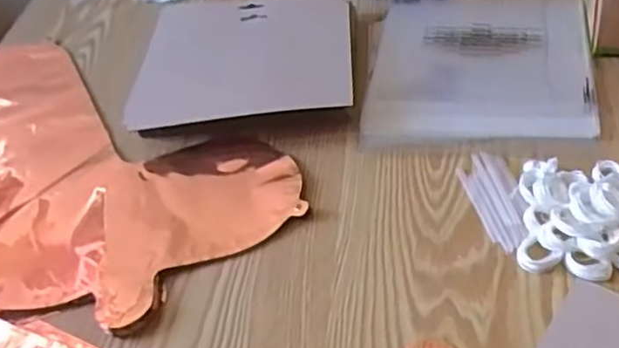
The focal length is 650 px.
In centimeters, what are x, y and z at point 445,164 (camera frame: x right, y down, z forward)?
(11.3, -0.8, 53.2)

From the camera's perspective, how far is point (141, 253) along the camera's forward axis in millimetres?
516

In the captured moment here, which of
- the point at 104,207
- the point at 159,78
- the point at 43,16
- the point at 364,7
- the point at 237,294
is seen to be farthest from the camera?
the point at 43,16

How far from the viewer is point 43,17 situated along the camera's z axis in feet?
2.668

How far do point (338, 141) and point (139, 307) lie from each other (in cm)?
20.7

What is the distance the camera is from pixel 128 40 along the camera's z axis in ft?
2.447

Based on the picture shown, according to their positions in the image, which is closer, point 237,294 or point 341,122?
point 237,294

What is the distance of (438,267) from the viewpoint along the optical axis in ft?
1.523

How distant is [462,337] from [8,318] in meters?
0.325

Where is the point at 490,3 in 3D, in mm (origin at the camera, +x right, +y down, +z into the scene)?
(199, -187, 685)

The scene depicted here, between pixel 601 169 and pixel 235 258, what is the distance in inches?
11.37

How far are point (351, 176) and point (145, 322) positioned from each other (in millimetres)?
188

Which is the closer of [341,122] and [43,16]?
[341,122]

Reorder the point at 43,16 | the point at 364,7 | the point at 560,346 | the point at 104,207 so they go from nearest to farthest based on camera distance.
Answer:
the point at 560,346 → the point at 104,207 → the point at 364,7 → the point at 43,16

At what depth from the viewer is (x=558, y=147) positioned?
1.699 ft

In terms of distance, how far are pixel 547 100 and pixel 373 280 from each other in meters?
0.236

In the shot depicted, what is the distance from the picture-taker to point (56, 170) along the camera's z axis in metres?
0.606

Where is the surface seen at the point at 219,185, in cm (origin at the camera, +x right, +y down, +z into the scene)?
(-7.3, 0.8, 56.2)

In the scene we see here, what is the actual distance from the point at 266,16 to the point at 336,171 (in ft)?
0.733

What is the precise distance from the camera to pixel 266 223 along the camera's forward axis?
20.26 inches

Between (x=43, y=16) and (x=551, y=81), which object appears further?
(x=43, y=16)

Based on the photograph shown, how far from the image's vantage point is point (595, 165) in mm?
489

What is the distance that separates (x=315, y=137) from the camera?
0.582m
